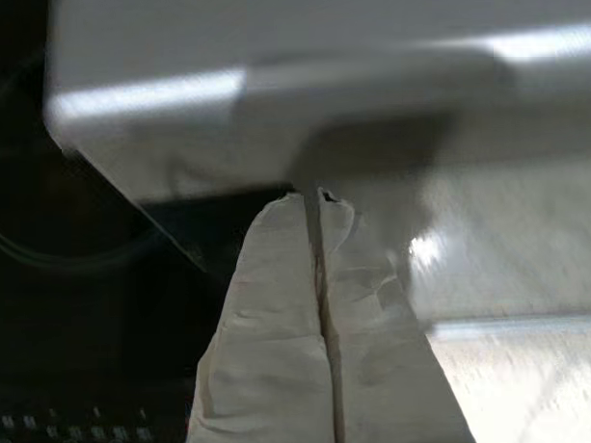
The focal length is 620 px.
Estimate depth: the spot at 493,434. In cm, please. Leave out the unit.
32.6
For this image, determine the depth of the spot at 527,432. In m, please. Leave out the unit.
0.323
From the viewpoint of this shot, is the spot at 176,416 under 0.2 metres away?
No
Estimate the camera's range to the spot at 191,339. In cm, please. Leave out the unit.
36.6
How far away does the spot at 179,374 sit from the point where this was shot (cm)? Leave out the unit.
36.0
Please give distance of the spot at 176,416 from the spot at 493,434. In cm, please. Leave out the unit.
17.4
